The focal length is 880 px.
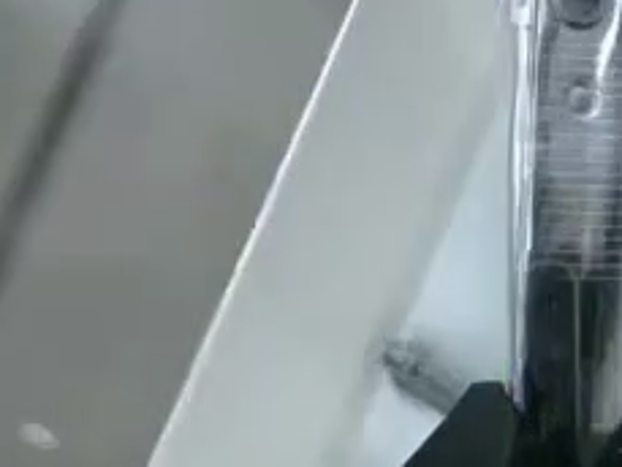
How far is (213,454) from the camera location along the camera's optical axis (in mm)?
240

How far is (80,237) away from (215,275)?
0.27 m

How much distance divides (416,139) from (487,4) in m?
0.05

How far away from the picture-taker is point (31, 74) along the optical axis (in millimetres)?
1560

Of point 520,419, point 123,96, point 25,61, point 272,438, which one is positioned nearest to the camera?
point 520,419

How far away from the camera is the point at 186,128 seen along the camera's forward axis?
1338mm

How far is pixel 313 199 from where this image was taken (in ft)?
0.79

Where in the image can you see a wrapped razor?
[577, 177]

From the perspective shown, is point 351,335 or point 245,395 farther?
point 351,335

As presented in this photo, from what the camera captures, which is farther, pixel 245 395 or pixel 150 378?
pixel 150 378

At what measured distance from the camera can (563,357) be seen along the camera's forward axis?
0.09 metres

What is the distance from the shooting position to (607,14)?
9.7 centimetres

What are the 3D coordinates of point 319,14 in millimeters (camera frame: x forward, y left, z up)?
(1253, -18, 299)

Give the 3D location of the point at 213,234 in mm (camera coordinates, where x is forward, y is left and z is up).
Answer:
(1251, 124, -4)

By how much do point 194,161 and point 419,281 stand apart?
104.8 centimetres

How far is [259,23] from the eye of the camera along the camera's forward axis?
4.301ft

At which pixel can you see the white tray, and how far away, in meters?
[319, 310], 0.256 meters

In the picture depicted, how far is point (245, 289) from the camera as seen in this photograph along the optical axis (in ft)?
0.76

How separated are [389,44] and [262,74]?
1053mm
